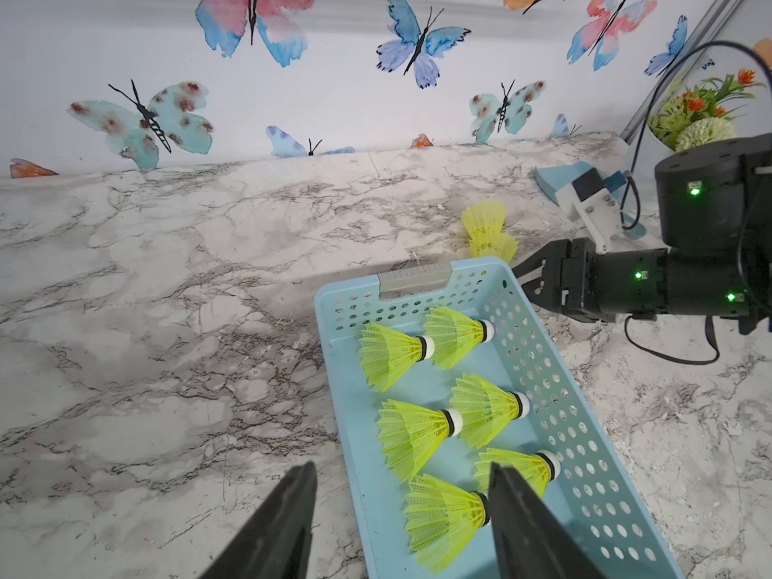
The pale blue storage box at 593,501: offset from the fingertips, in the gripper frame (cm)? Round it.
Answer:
right 17 centimeters, down 19 centimeters, forward 12 centimeters
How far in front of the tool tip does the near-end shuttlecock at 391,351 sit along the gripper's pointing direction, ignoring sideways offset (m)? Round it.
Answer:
~0.20 meters
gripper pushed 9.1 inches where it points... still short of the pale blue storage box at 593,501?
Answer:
nope
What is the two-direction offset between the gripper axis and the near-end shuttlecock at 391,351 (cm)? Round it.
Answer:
left 1 centimeter, down 10 centimeters
